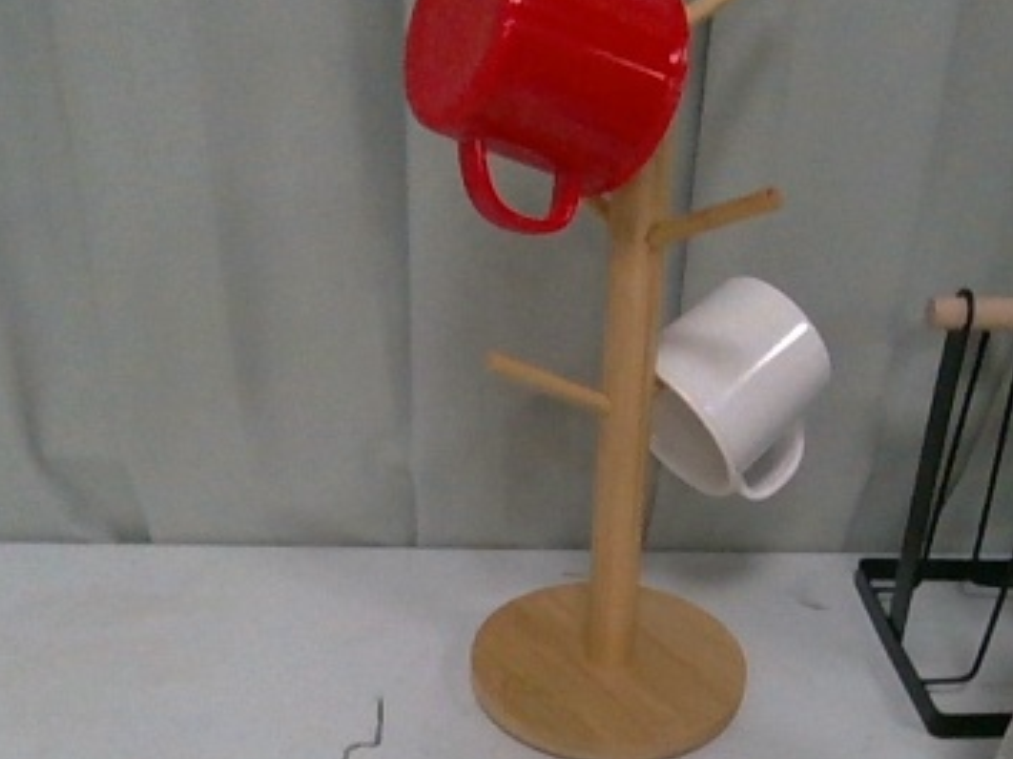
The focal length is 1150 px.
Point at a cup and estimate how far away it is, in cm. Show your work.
Position in the image: (542, 50)
Endpoints: (407, 40), (666, 131)
Apparent span = √((666 - 407)² + (131 - 40)²) = 275 px
Actual span ≈ 9.0 cm
Depth = focal length × actual span / apparent span = 1150 × 9.0 / 275 = 37.6 cm
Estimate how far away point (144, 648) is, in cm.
54.4
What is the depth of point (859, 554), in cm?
63.0
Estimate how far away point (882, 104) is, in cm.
47.2
